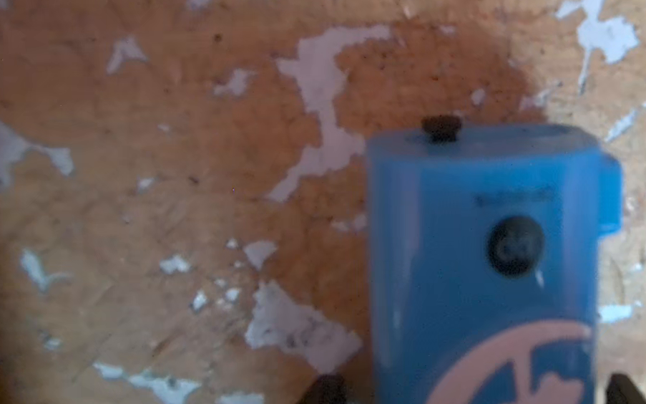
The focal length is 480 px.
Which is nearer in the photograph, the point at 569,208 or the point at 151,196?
the point at 569,208

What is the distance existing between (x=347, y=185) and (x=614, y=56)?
5.6 cm

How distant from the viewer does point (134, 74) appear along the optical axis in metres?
0.088

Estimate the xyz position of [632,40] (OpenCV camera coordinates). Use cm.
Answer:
(5.7, -2.8, 7.6)

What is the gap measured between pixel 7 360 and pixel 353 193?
6.4 cm

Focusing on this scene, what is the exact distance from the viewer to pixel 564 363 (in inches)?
2.49

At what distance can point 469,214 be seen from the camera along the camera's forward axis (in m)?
0.060

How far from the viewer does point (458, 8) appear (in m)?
0.078

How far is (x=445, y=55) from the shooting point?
8.1 centimetres

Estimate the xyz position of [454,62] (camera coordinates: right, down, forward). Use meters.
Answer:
(0.023, -0.023, 0.082)

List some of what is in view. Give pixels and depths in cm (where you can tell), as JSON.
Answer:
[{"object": "blue flashlight", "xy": [483, 304], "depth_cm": 6.3}, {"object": "small dark plug nub", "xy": [441, 126]}]

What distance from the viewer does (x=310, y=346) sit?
0.103 metres

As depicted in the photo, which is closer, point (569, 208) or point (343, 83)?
point (569, 208)

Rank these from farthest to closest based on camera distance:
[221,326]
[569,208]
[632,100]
[221,326] > [632,100] > [569,208]

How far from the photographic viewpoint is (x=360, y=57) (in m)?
0.083

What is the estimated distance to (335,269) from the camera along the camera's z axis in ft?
0.319

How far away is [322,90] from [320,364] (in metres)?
0.051
